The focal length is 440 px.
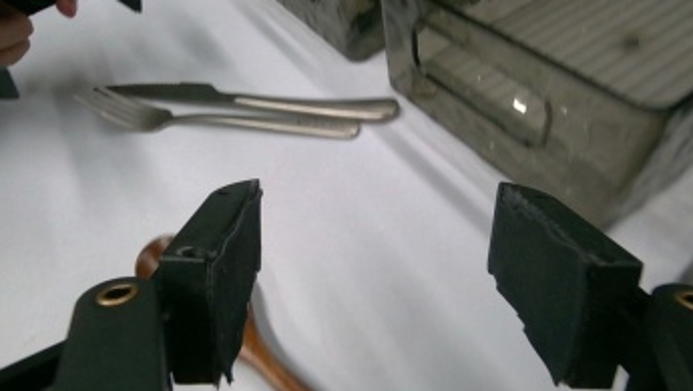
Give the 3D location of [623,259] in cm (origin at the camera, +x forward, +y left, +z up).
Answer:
(6.9, -4.3, -1.0)

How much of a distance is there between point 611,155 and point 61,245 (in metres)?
0.270

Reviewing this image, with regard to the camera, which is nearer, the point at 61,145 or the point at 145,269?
the point at 145,269

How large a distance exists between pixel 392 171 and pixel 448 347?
9.4cm

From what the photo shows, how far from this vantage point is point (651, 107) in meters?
0.135

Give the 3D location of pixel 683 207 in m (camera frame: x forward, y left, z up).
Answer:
(0.195, -0.148, -0.005)

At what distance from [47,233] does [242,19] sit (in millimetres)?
220

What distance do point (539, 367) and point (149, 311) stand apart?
0.497 ft

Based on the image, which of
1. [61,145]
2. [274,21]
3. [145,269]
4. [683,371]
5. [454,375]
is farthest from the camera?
[274,21]

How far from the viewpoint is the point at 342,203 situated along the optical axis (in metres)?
0.226

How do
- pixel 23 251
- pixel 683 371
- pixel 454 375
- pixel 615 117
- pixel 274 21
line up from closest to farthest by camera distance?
pixel 683 371
pixel 615 117
pixel 454 375
pixel 23 251
pixel 274 21

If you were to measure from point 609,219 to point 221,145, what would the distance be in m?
0.208

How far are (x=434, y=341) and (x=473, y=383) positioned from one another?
2.0 centimetres

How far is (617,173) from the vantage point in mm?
160

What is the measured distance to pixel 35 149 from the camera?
297 mm

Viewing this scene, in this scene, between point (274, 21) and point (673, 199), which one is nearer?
point (673, 199)

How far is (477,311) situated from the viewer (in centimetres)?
18.2

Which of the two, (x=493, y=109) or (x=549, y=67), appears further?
(x=493, y=109)

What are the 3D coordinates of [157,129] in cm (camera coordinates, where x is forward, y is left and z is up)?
(28.6, 12.6, 4.5)

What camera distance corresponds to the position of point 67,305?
0.215 metres

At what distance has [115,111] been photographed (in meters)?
0.303

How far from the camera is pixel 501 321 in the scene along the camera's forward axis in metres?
0.178

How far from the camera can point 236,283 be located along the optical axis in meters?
0.080
